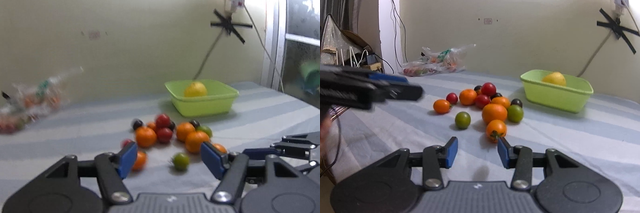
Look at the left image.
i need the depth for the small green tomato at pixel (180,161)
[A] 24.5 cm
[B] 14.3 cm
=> [A]
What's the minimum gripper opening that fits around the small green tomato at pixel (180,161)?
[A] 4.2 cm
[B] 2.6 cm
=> [B]
